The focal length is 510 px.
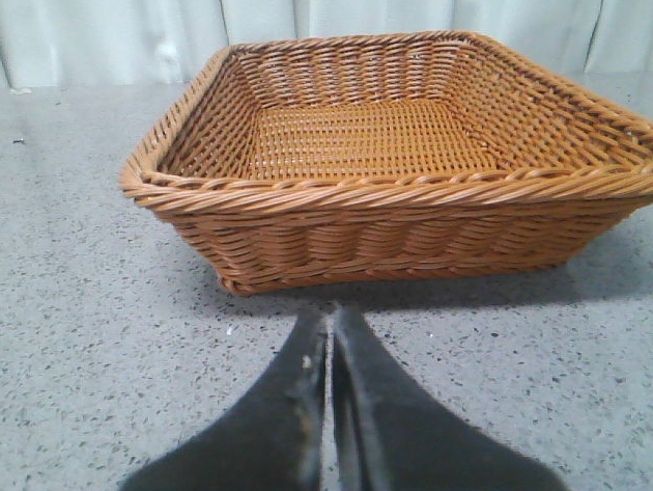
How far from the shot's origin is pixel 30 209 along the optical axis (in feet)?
1.101

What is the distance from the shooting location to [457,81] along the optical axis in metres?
0.452

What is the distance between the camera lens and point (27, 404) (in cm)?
19.5

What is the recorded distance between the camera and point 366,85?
0.475 meters

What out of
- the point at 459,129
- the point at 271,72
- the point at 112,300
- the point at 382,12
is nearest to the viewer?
the point at 112,300

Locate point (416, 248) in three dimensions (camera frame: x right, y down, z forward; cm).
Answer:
(4.0, 0.1, 23.0)

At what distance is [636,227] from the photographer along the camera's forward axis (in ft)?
0.960

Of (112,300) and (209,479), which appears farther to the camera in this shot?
(112,300)

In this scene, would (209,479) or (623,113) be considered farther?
(623,113)

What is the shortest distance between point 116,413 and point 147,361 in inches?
1.03

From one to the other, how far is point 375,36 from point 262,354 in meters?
0.356

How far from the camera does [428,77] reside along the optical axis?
47.5cm

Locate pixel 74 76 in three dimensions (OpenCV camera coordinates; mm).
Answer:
(-308, -206, 621)

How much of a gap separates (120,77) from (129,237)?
15.80 inches

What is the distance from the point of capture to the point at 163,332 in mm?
227

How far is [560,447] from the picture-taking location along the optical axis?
17.3 centimetres

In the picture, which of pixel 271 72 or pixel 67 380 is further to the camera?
pixel 271 72

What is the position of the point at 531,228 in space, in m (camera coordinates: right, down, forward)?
(0.087, -0.007, 0.218)

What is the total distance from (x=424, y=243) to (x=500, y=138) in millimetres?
162

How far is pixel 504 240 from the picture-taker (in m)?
0.226

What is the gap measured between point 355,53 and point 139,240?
0.914ft

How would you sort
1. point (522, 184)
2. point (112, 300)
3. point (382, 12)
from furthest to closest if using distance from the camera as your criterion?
point (382, 12)
point (112, 300)
point (522, 184)
